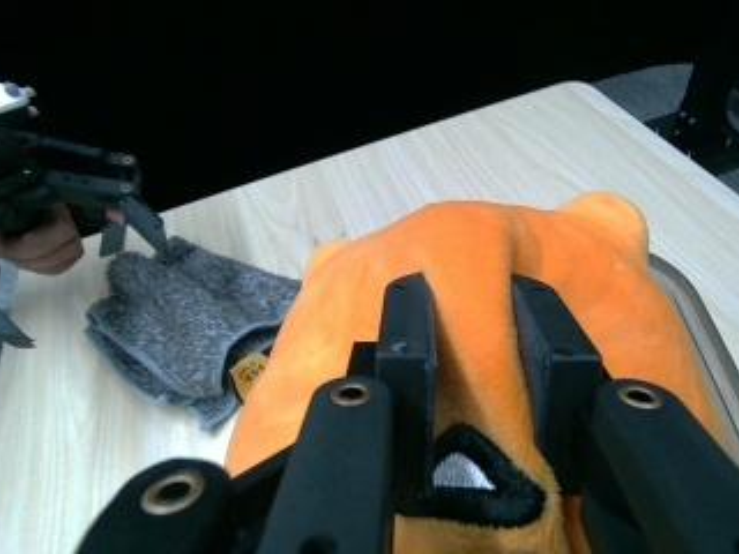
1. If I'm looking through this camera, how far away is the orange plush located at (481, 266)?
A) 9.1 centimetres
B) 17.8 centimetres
A
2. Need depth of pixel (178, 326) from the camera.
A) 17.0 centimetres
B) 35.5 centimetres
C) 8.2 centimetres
B
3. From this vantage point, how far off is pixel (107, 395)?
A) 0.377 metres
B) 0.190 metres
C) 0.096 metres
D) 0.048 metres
A
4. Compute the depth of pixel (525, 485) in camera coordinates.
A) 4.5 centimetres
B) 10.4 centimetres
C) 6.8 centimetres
C
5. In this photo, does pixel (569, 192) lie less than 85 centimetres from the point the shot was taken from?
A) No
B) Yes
B
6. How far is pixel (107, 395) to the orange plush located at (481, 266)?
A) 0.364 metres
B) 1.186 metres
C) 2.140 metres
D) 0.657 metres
A
